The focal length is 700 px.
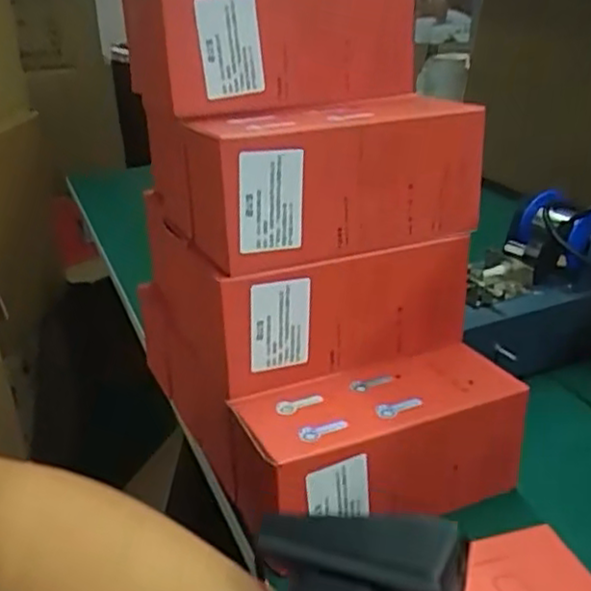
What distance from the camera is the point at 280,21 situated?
79.9 centimetres

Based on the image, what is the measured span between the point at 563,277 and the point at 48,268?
1198mm

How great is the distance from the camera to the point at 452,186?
469 millimetres

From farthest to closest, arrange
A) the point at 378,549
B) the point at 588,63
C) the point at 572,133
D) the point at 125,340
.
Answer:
the point at 125,340, the point at 572,133, the point at 588,63, the point at 378,549

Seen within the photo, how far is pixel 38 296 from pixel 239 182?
1284 mm

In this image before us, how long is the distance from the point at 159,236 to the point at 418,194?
0.237 meters

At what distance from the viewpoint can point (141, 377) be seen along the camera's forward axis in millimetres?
1562

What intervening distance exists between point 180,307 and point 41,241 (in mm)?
1078

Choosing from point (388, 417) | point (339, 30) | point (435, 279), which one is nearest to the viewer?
point (388, 417)

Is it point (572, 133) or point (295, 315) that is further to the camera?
point (572, 133)

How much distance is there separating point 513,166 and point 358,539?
4.806ft

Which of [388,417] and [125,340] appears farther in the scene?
[125,340]

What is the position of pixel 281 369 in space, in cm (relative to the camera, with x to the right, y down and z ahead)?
(-0.9, 4.9, 47.0)

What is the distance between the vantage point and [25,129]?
1383 millimetres

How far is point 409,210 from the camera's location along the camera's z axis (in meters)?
0.466

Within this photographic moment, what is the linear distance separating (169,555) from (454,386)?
24.5cm

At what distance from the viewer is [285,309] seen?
45.5 cm

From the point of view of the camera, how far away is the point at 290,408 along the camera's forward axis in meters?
0.455

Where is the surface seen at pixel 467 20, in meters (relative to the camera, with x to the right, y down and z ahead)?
(0.485, -0.775, 1.988)

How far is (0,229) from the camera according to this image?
60.44 inches

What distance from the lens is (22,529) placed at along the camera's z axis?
298 mm

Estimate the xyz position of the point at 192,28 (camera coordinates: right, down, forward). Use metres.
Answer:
(-0.065, -0.169, 0.446)

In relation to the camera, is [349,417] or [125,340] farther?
[125,340]
